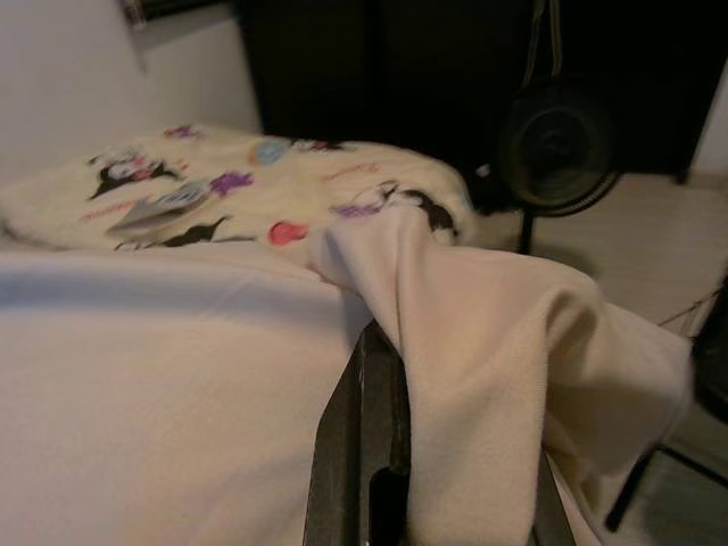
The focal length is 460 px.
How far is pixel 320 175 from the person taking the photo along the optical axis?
0.99 meters

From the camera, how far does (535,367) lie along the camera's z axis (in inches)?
2.76

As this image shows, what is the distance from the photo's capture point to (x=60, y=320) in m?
0.12

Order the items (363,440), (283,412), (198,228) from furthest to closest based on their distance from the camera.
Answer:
(198,228) > (283,412) > (363,440)

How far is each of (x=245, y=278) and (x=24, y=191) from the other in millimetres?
1131

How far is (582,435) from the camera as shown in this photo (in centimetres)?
11.0

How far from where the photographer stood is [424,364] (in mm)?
70

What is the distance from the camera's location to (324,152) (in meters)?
1.10

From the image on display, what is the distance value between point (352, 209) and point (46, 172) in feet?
2.41

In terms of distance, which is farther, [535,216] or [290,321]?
[535,216]

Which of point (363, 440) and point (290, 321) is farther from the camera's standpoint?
point (290, 321)

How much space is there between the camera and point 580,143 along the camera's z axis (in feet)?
3.45

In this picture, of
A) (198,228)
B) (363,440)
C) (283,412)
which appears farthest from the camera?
(198,228)

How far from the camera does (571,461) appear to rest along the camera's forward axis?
111mm

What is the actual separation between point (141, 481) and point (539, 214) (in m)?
1.15

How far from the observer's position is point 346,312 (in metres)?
0.11

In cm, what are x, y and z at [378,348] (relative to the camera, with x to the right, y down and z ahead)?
(0.2, 1.4, 8.0)

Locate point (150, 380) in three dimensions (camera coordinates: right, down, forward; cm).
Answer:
(-4.8, 2.6, 10.3)

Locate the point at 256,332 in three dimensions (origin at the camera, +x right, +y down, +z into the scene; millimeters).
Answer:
(-26, 16, 111)

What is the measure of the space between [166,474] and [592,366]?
88 mm

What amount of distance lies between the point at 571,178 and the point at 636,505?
0.70m

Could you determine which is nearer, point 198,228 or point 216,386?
point 216,386
